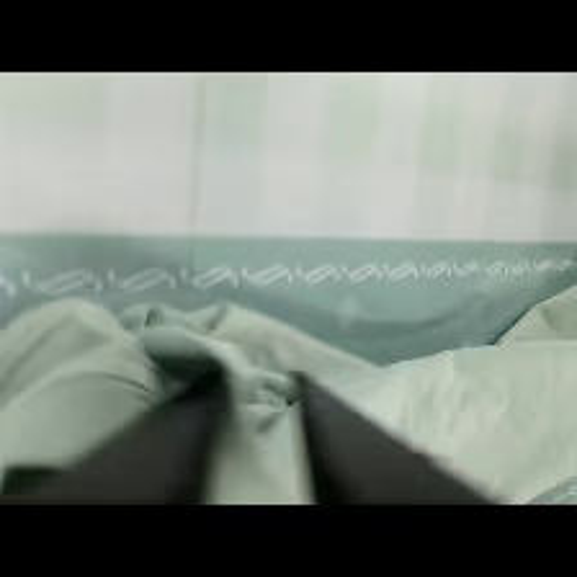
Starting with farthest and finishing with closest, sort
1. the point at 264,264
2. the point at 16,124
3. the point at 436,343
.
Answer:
the point at 436,343
the point at 264,264
the point at 16,124

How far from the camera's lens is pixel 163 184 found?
265 mm

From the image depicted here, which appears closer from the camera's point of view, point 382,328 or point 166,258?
point 166,258

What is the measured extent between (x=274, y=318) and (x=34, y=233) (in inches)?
5.08

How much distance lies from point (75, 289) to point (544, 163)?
0.362 metres

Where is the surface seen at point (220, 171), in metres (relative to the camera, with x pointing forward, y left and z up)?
(0.281, 0.022, 0.058)

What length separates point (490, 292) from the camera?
44.3 cm

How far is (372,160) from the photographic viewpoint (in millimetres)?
342

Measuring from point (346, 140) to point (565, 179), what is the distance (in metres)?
0.241

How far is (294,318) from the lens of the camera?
0.327 meters

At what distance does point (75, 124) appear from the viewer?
9.34 inches

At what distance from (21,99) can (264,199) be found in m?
0.118

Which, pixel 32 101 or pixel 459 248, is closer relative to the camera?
pixel 32 101

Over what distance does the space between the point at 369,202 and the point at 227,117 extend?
0.105m

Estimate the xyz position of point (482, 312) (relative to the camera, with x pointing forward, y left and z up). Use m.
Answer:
(0.441, -0.153, -0.010)

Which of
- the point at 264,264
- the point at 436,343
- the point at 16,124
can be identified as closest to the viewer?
the point at 16,124

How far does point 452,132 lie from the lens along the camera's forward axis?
381mm

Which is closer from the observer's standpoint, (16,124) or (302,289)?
(16,124)

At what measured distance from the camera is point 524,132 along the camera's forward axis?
0.431 metres

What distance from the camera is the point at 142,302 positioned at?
0.270 metres

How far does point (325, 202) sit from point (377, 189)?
0.040m

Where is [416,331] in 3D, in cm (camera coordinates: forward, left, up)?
(39.6, -9.4, -2.1)

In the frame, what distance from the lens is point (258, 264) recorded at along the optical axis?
0.306 m
